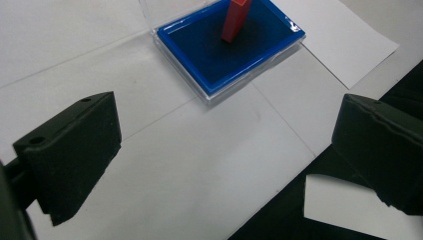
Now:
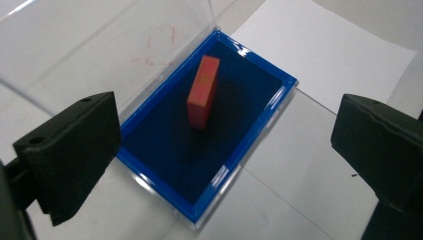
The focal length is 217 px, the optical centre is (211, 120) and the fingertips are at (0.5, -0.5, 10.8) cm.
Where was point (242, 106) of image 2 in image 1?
[260, 37]
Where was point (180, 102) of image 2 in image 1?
[217, 23]
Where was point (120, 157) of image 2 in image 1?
[165, 41]
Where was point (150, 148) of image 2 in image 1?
[188, 43]
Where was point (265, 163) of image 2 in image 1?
[268, 83]
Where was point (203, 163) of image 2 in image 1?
[224, 62]
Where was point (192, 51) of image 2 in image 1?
out of view
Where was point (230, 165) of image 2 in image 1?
[243, 68]
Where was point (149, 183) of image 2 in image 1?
[181, 62]
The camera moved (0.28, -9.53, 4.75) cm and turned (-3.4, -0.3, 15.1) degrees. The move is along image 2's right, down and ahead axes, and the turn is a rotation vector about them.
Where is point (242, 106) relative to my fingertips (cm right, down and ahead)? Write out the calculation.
Same point in image 1: (260, 37)
Lens distortion: small
Corrected for the turn = (260, 37) rotated by (3.4, 0.3, -15.1) degrees = (237, 11)
Shift in y = 11 − 106 = -95 px
Pixels from centre = 11 − 120 = -109 px
Depth = (focal length × move down − pixels from centre × move ahead) ÷ shift = (217 × (-9.53) − (-109) × 4.75) ÷ (-95) = (-2068.01 − (-517.75)) ÷ (-95) = -1550.26 ÷ (-95) = 16.3 cm
Right of the camera = (x − centre x) × depth ÷ focal length = (242 − 211) × 16.3 ÷ 217 = 2.3 cm
Down from the camera = (y − centre y) × depth ÷ focal length = (106 − 120) × 16.3 ÷ 217 = -1.1 cm
Offset = (right, down, depth) − fingertips = (2.3, -1.1, 16.3) − (0.5, -0.5, 10.8) = (1.8, -0.6, 5.5) cm
Between the fingers? no
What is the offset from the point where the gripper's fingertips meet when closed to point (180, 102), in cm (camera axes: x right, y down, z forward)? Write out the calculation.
Same point in image 1: (217, 23)
Lens distortion: small
Corrected for the turn = (217, 23) rotated by (3.4, 0.3, -15.1) degrees = (190, 9)
Shift in y = 9 − 102 = -93 px
Pixels from centre = 9 − 120 = -111 px
Depth = (focal length × move down − pixels from centre × move ahead) ÷ shift = (217 × (-9.53) − (-111) × 4.75) ÷ (-93) = (-2068.01 − (-527.25)) ÷ (-93) = -1540.76 ÷ (-93) = 16.6 cm
Right of the camera = (x − centre x) × depth ÷ focal length = (180 − 211) × 16.6 ÷ 217 = -2.4 cm
Down from the camera = (y − centre y) × depth ÷ focal length = (102 − 120) × 16.6 ÷ 217 = -1.4 cm
Offset = (right, down, depth) − fingertips = (-2.4, -1.4, 16.6) − (0.5, -0.5, 10.8) = (-2.9, -0.9, 5.8) cm
Between the fingers? no
